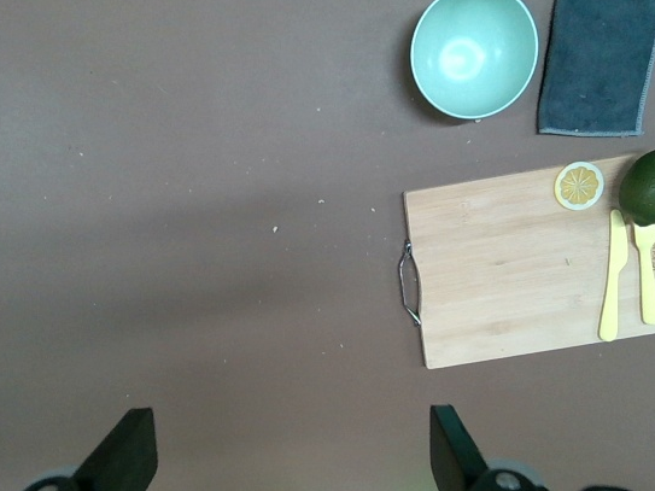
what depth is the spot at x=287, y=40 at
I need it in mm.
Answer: About 529mm from the camera.
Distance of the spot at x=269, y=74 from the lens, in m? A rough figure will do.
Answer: 0.54m or so.
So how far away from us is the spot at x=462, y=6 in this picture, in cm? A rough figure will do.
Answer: Approximately 50cm.
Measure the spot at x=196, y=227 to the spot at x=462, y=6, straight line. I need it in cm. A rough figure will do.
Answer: Just about 39cm.
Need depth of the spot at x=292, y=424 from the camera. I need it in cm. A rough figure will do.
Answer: That's 65cm.
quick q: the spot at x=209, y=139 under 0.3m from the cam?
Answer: no
